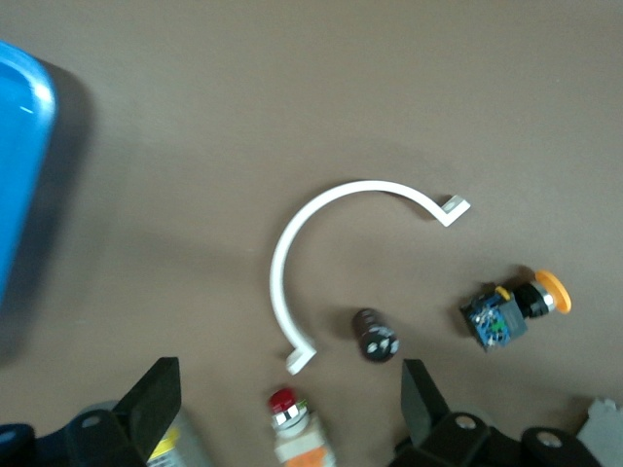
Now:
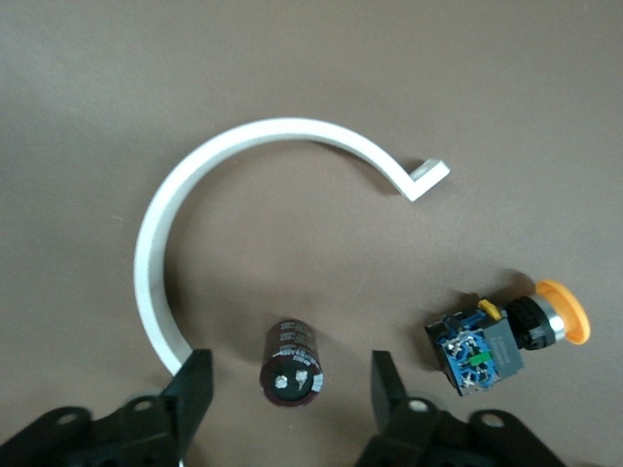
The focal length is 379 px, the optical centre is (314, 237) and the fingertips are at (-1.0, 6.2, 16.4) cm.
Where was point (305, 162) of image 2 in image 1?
[371, 203]
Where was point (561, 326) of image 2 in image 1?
[551, 301]
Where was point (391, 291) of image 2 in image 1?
[434, 284]
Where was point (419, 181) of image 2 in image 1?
[450, 213]
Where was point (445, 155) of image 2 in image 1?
[466, 190]
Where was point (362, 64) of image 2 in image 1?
[407, 136]
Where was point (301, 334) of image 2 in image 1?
[378, 317]
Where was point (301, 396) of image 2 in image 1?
[384, 356]
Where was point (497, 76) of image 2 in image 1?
[500, 135]
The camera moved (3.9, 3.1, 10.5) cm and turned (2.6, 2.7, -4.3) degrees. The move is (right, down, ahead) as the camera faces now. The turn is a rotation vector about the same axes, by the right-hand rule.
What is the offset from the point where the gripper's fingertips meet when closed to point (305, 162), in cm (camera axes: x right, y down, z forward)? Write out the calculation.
Match in image 1: (371, 203)
Lens distortion: small
Without the rotation = (371, 203) rotated by (-2.6, -2.7, 4.3) degrees = (354, 224)
Disparity in y = 224 - 162 = 62 px
Pixels from centre = 224 - 237 = -13 px
Depth = (focal length × move down - pixels from centre × move ahead) / disparity = (379 × 3.1 - (-13) × 10.5) / 62 = (1174.9 - (-136.5)) / 62 = 1311.4 / 62 = 21.2 cm
Right of the camera = (x - centre x) × depth / focal length = (305 - 314) × 21.2 / 379 = -0.5 cm
Down from the camera = (y - centre y) × depth / focal length = (162 - 237) × 21.2 / 379 = -4.2 cm
From the fingertips = (right, down, depth) - fingertips = (-0.5, -4.2, 21.2) - (-1.0, 6.2, 16.4) = (0.5, -10.4, 4.8) cm
Would closing now pinch that exact spot? no
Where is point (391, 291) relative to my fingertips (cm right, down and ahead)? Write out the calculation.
Match in image 1: (434, 284)
Lens distortion: small
Without the rotation = (434, 284) rotated by (-2.6, -2.7, 4.3) degrees = (411, 309)
Disparity in x = 411 - 391 = 20 px
Pixels from centre = 411 - 314 = 97 px
Depth = (focal length × move right - pixels from centre × move ahead) / disparity = (379 × 3.9 - 97 × 10.5) / 20 = (1478.1 - 1018.5) / 20 = 459.6 / 20 = 23.0 cm
Right of the camera = (x - centre x) × depth / focal length = (391 - 314) × 23.0 / 379 = 4.7 cm
Down from the camera = (y - centre y) × depth / focal length = (291 - 237) × 23.0 / 379 = 3.3 cm
From the fingertips = (right, down, depth) - fingertips = (4.7, 3.3, 23.0) - (-1.0, 6.2, 16.4) = (5.7, -2.9, 6.6) cm
Would closing now pinch that exact spot? no
